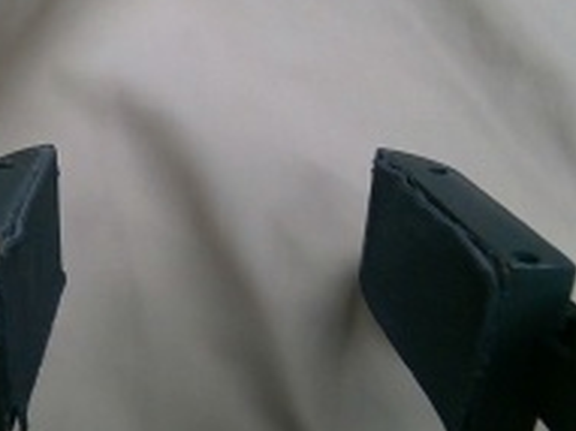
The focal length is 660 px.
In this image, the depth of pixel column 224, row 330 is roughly 13.6 cm.
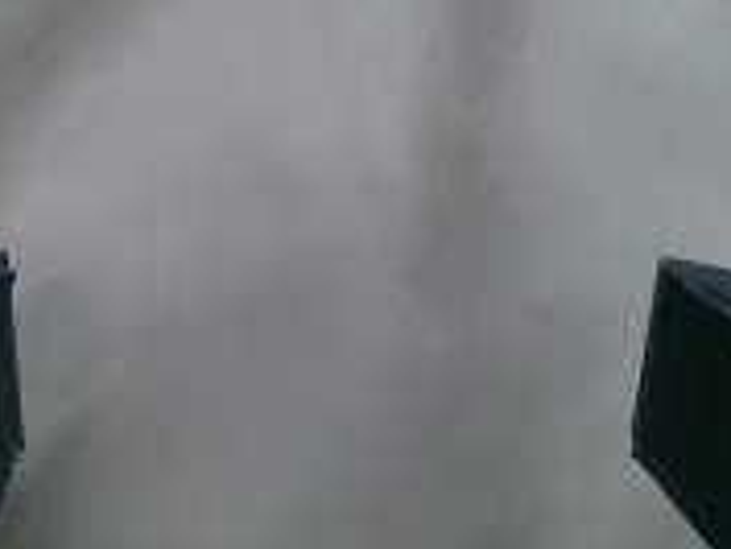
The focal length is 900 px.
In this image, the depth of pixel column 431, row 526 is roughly 12.1 cm.
